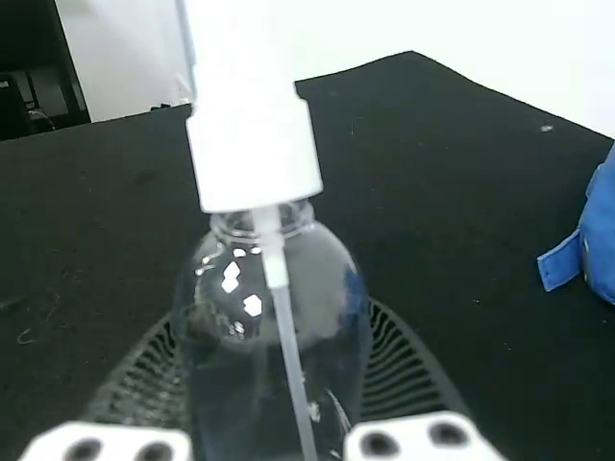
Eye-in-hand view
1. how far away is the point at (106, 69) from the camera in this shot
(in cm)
140.6
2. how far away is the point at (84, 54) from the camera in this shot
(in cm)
137.3
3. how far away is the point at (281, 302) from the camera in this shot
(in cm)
9.4
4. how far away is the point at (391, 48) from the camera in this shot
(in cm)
54.1
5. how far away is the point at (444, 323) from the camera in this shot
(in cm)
19.2
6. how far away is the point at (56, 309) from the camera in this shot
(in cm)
19.2
